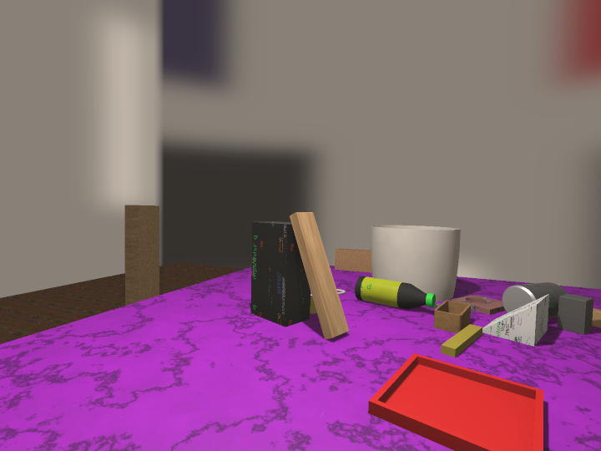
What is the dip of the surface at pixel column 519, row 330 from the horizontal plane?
About 90 deg.

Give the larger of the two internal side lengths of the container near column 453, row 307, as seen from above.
About 3.5 inches.

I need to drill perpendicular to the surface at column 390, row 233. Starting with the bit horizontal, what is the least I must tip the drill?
About 0 deg.

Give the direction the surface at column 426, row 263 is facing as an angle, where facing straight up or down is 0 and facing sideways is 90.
About 88 deg.

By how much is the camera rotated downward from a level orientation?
About 3 deg.

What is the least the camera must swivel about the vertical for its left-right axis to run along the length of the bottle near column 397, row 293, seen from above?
About 37 deg.

